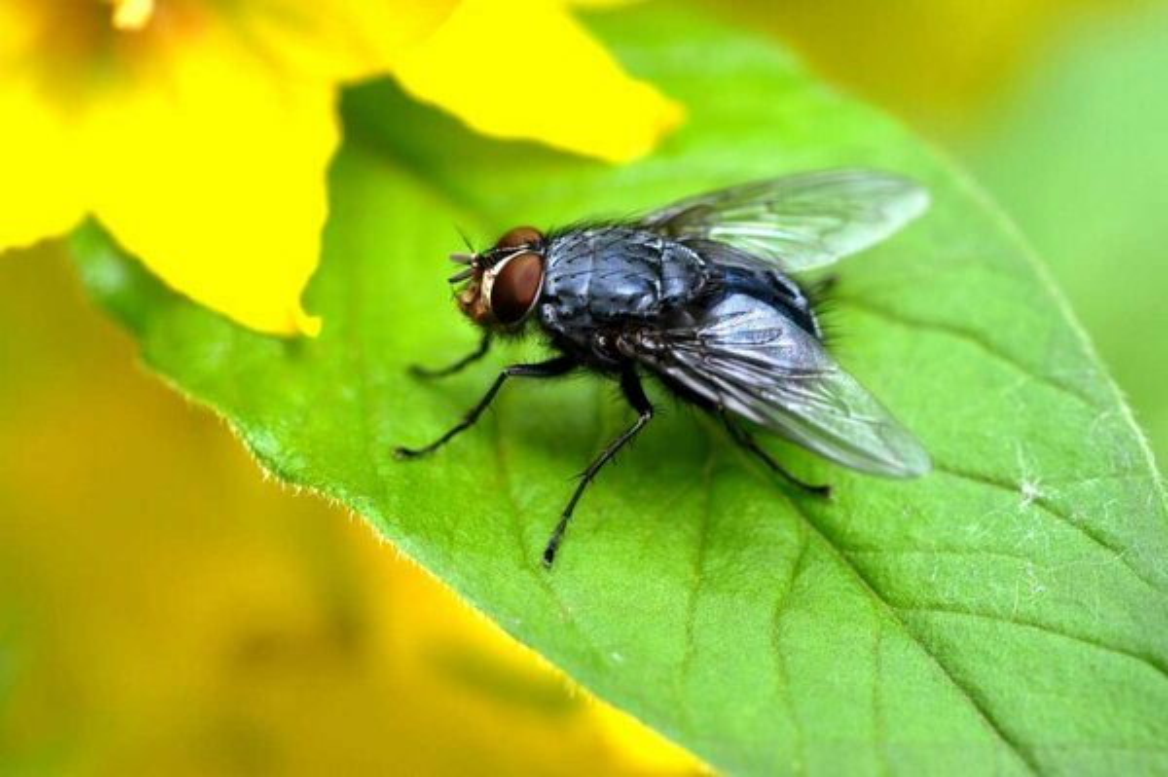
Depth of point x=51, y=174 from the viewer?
roughly 7.5 centimetres
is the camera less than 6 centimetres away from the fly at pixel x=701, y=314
no
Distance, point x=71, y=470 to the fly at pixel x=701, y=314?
roughly 2.1 centimetres
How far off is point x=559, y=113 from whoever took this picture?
roughly 7.9 centimetres
